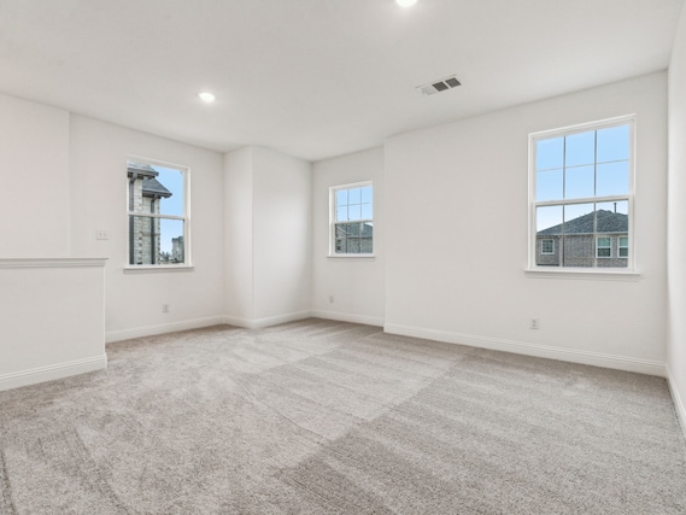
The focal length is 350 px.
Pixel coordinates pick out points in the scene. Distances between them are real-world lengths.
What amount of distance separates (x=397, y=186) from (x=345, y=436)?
3.52 m

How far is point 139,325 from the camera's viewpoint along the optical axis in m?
4.58

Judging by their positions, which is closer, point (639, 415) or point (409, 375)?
point (639, 415)

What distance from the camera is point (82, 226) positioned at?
4107 mm

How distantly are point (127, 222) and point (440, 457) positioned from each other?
446 centimetres

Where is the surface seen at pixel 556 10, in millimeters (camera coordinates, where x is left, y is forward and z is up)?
(-1439, 2439, 1672)

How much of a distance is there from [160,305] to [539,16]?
512cm

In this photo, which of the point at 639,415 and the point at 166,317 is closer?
the point at 639,415

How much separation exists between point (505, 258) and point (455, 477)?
285 centimetres

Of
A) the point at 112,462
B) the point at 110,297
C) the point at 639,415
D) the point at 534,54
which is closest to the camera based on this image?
the point at 112,462

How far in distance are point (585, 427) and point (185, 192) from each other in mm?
5272

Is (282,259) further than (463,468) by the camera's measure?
Yes

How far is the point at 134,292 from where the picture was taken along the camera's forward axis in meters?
4.56

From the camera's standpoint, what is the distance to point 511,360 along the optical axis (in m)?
3.72

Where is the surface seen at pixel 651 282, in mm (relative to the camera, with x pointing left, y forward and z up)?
(-2785, 3290, -229)

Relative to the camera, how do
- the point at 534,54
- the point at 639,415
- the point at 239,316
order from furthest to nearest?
the point at 239,316
the point at 534,54
the point at 639,415

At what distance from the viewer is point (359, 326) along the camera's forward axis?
5.49 meters

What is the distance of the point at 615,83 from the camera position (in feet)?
11.3

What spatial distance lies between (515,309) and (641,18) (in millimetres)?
2676

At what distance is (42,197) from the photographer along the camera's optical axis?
3736 millimetres

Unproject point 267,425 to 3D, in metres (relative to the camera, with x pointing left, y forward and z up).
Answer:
(0.49, 2.24, -1.07)

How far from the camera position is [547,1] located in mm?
2361

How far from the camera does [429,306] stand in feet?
15.1
